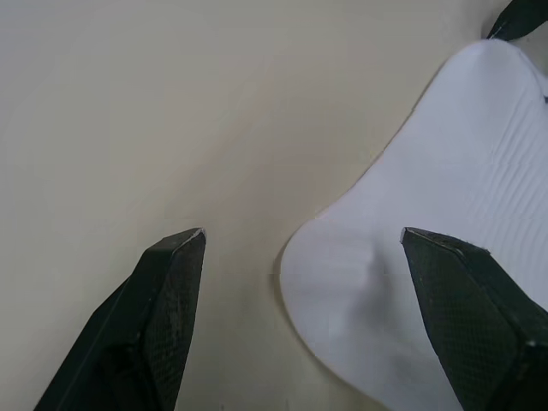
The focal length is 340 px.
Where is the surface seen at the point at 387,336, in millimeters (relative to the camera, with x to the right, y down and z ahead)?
(39, 45, 115)

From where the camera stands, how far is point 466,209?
15.0 centimetres

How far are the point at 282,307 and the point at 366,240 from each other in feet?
0.141

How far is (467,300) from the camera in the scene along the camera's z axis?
67 millimetres

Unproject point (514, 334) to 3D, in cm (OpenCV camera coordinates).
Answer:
(4.0, 2.2, 5.5)

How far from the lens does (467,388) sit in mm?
67

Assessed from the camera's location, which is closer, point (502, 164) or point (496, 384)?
point (496, 384)

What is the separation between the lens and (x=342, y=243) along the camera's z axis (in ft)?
0.437

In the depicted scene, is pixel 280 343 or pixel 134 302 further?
pixel 280 343

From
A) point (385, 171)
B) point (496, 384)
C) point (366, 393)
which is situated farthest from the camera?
point (385, 171)

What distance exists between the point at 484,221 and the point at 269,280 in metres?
0.100

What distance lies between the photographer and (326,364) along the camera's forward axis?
11.1 cm

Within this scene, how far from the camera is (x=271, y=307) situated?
0.120 metres

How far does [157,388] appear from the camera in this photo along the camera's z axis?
0.061 meters

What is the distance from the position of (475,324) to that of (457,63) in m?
0.176

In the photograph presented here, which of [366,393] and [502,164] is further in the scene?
[502,164]

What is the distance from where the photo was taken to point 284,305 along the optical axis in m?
0.120

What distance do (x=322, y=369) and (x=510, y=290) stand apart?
0.069m

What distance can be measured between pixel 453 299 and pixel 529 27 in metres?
0.206

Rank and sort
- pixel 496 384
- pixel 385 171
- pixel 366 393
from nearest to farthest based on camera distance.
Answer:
pixel 496 384
pixel 366 393
pixel 385 171

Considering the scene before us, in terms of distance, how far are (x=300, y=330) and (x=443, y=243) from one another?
0.059m

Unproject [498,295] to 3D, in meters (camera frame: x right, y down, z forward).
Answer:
(0.041, 0.017, 0.061)

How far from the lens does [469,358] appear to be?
0.216 ft
